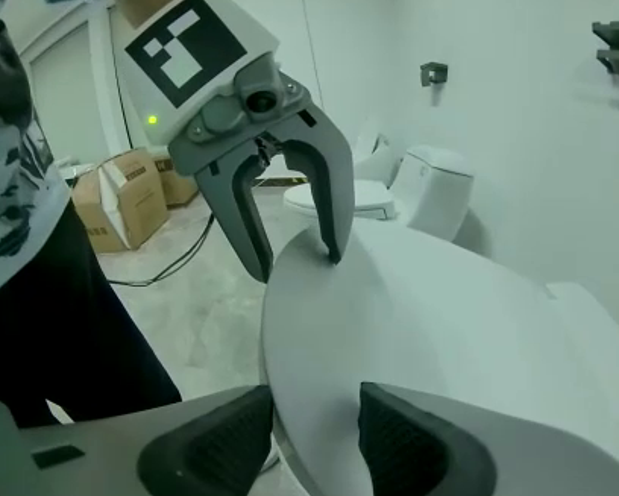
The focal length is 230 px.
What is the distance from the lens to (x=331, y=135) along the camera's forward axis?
155mm

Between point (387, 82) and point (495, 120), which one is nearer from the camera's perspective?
point (495, 120)

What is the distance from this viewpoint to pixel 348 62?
1.853 m

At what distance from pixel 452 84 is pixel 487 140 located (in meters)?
0.459

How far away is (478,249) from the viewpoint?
86.6 centimetres

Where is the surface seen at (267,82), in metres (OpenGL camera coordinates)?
(-0.024, 0.094, -0.117)

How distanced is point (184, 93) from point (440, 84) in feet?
5.070

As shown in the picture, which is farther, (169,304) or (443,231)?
(169,304)

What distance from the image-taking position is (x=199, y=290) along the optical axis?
3.456 feet

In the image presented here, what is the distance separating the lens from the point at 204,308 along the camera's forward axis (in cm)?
95.4

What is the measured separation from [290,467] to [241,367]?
0.743 m

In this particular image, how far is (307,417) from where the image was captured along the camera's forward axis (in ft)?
0.312

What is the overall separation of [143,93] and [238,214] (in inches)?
3.71

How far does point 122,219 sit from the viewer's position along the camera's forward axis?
4.078 feet

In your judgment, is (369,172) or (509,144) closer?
(509,144)

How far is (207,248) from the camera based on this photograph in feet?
4.513

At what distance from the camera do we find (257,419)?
0.280ft

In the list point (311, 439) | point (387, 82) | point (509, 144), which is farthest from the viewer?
point (387, 82)

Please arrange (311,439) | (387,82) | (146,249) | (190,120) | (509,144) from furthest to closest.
(387,82), (146,249), (509,144), (190,120), (311,439)

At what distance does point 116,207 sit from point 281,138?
1.584 m

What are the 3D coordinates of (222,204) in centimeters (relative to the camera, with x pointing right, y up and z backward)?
(-5.8, 3.0, -15.0)

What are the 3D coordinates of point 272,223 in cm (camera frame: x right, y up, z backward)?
(-26.6, 17.6, -164.9)

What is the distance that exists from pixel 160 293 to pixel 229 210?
1.153 m
